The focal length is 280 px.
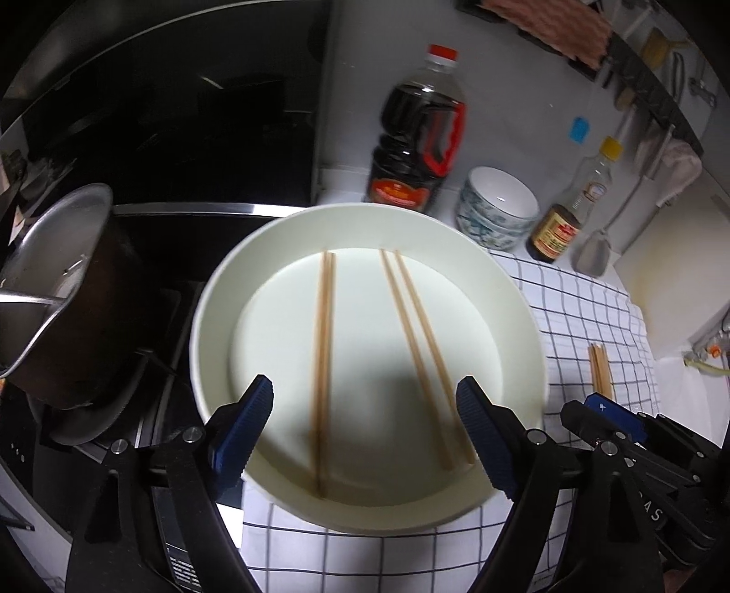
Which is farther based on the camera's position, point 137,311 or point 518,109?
point 518,109

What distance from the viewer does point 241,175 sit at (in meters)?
0.32

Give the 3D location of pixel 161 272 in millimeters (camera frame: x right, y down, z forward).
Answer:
(-255, -41, 284)

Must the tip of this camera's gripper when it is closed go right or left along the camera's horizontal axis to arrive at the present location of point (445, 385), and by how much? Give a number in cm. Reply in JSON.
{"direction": "right", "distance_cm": 7.3}

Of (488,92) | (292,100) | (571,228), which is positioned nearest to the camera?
(292,100)

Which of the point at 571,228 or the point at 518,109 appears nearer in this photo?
the point at 518,109

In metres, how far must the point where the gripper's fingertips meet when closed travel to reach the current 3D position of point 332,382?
0.10

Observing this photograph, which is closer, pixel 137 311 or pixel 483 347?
pixel 137 311

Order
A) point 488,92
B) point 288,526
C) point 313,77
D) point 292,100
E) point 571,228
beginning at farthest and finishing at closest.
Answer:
1. point 571,228
2. point 488,92
3. point 292,100
4. point 313,77
5. point 288,526

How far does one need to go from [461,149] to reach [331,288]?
0.30 meters

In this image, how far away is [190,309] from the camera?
260 millimetres

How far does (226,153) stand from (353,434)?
0.35 meters

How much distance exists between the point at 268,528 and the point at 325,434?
0.313 ft

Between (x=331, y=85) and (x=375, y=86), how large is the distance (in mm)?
59

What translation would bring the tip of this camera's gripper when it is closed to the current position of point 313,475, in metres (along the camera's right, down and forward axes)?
(-0.038, 0.093, 0.050)

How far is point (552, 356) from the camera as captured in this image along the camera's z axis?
12.20 inches

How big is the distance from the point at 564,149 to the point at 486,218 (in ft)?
0.72

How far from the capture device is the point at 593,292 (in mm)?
387

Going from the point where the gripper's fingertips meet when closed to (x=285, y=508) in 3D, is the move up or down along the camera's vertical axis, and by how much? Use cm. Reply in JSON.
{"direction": "down", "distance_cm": 7.7}

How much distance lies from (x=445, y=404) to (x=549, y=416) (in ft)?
0.51

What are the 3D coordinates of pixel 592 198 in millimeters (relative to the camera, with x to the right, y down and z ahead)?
(342, -160, 294)

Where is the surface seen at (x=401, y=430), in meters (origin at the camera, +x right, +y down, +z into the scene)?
(0.030, 0.103, 0.213)

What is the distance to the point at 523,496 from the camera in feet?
0.16

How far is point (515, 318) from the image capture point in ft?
0.82

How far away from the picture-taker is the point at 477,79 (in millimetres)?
266

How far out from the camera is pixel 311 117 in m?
0.26

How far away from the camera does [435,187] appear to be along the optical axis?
1.043 ft
